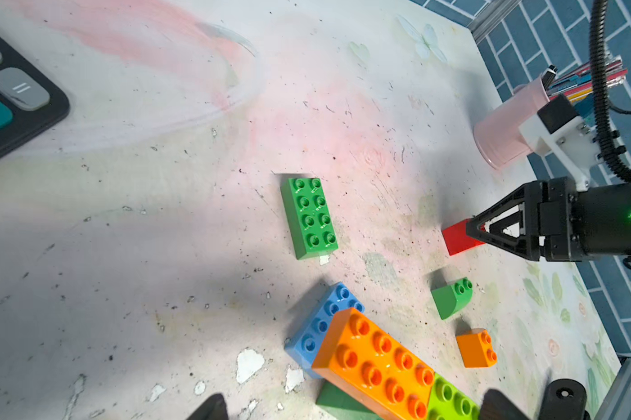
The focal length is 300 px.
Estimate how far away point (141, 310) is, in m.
0.187
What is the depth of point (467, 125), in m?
0.512
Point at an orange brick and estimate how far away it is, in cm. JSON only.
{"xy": [474, 344], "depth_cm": 31.3}
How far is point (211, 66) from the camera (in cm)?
27.3
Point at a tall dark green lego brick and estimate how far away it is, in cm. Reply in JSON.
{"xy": [339, 404], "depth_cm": 20.4}
